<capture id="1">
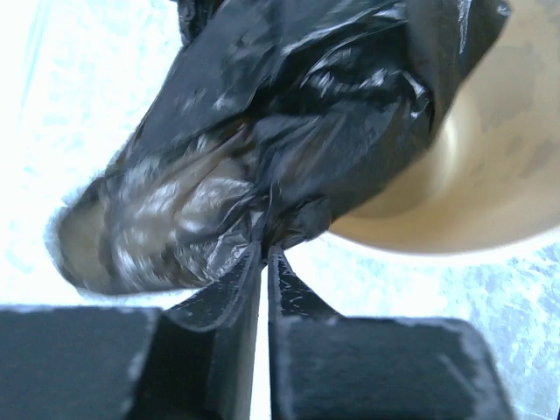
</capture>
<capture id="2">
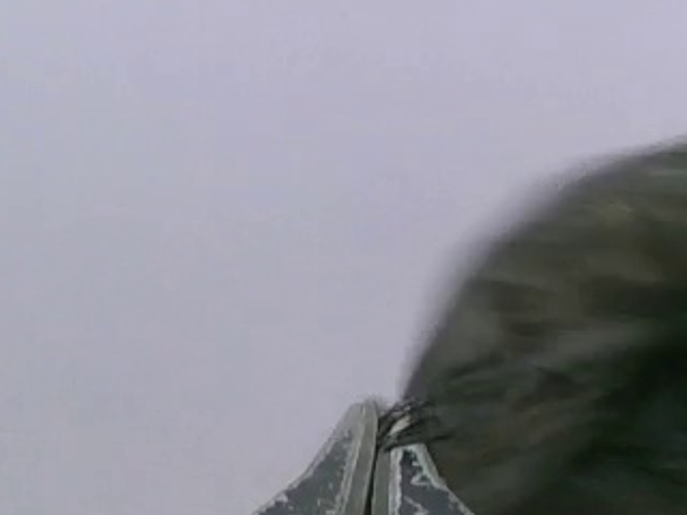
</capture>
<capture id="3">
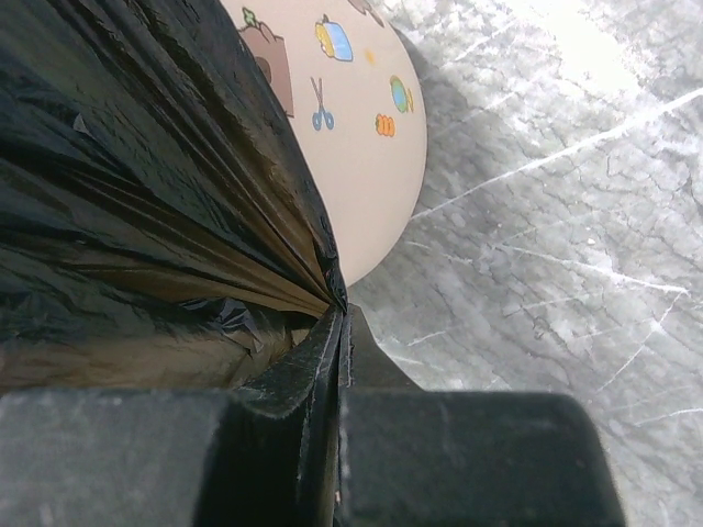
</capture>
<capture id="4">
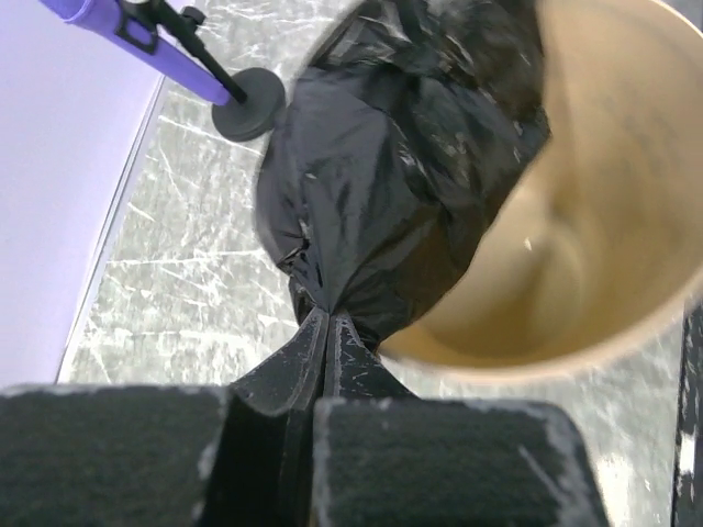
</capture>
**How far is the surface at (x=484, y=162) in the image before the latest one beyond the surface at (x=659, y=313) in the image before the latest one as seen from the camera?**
1.5 in

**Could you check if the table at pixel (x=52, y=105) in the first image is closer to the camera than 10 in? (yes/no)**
no

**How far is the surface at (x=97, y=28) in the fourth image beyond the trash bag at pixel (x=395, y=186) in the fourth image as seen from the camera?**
9.1 in

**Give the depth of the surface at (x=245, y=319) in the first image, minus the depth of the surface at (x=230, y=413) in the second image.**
-16.7 in

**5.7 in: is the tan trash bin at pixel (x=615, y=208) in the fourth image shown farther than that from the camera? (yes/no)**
yes

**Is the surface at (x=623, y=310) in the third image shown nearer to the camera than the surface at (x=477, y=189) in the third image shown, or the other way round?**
the surface at (x=623, y=310) in the third image shown

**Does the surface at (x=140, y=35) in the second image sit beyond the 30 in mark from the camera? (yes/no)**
no

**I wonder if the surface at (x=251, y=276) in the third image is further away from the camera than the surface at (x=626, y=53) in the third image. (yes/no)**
no

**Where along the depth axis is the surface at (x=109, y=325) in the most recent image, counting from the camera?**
23.5 in

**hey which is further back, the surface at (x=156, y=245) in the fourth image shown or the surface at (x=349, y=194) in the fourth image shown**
the surface at (x=156, y=245) in the fourth image shown

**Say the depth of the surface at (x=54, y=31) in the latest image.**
21.9 in

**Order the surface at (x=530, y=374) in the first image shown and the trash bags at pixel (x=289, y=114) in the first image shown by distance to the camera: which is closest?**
the trash bags at pixel (x=289, y=114) in the first image shown

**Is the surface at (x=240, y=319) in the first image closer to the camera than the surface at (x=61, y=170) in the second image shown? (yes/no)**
yes

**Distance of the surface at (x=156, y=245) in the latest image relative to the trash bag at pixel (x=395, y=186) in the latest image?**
20.6 in

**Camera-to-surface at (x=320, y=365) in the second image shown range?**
20.9 in

